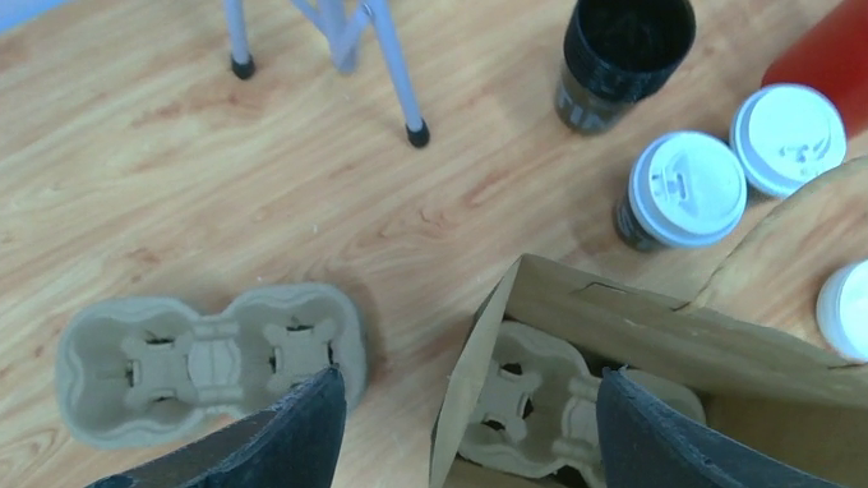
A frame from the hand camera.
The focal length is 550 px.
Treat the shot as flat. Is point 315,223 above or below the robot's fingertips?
above

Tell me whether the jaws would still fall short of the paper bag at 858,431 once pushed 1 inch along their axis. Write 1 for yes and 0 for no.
1

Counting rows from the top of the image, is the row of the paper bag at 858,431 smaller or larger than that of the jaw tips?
larger

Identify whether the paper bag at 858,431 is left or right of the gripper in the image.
right

